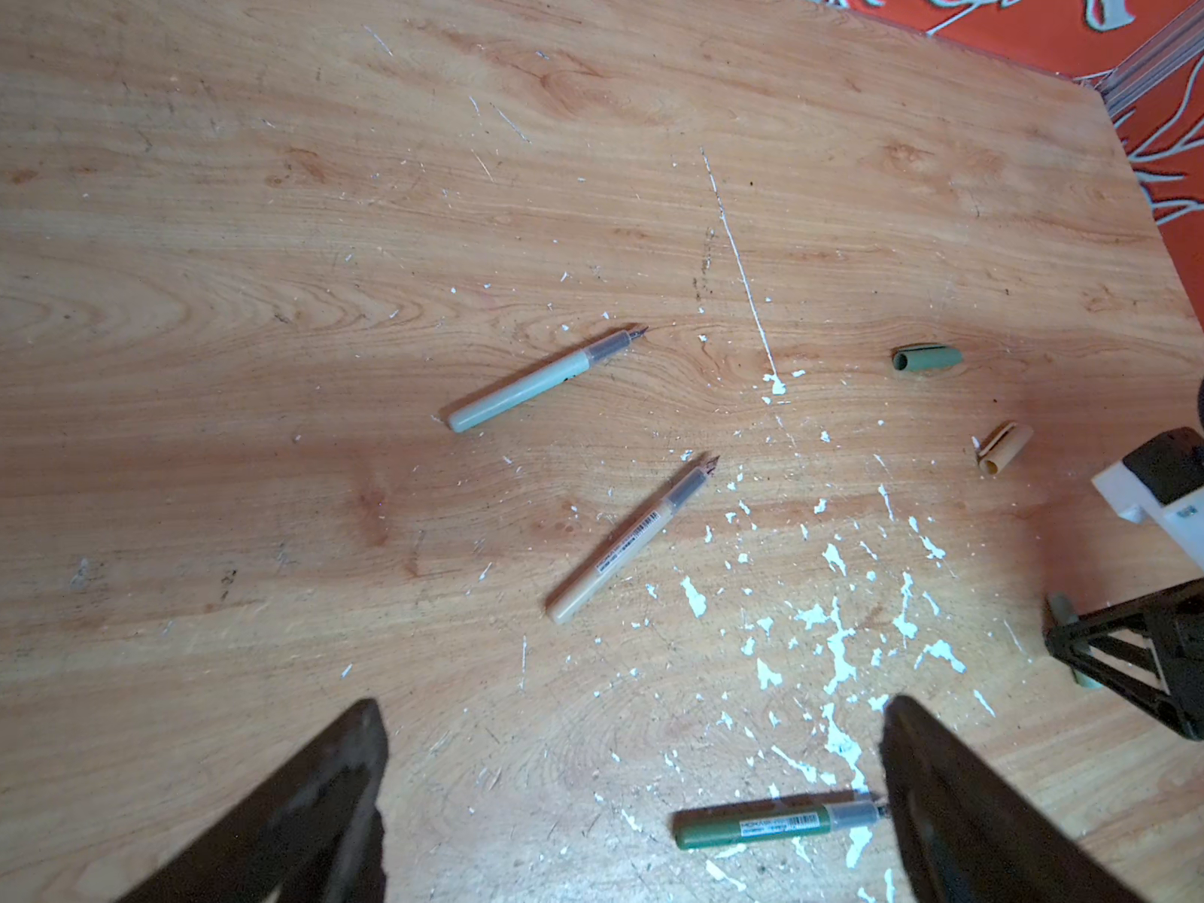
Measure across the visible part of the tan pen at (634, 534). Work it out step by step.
Real size ≈ 12.4 cm
Edge pixels: (550, 617), (716, 456)
Size in pixels = √((716 - 550)² + (617 - 456)²) = 231 px
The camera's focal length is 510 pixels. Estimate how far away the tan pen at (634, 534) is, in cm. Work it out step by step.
Depth = focal length · real size / size in pixels = 510 · 12.4 / 231 = 27.4 cm
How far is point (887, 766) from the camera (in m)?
0.102
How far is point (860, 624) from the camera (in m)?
0.303
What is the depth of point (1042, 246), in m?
0.479
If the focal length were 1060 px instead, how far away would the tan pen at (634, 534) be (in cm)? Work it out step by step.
Depth = focal length · real size / size in pixels = 1060 · 12.4 / 231 = 56.9 cm
